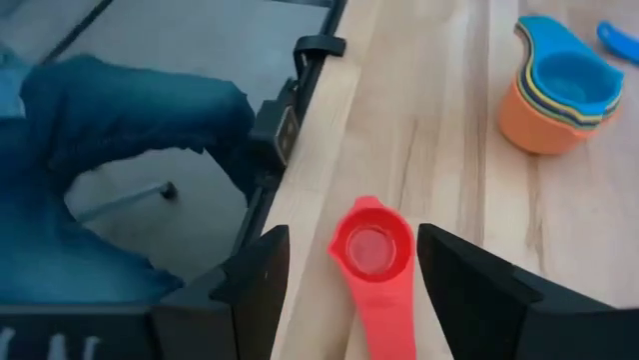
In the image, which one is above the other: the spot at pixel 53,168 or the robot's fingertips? the spot at pixel 53,168
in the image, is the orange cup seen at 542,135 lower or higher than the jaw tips higher
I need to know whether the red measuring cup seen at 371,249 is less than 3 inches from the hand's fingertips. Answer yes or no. no
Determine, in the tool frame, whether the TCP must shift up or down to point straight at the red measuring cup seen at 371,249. down
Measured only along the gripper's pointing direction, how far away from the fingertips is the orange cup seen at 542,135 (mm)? 177 millimeters
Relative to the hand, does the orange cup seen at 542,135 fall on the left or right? right
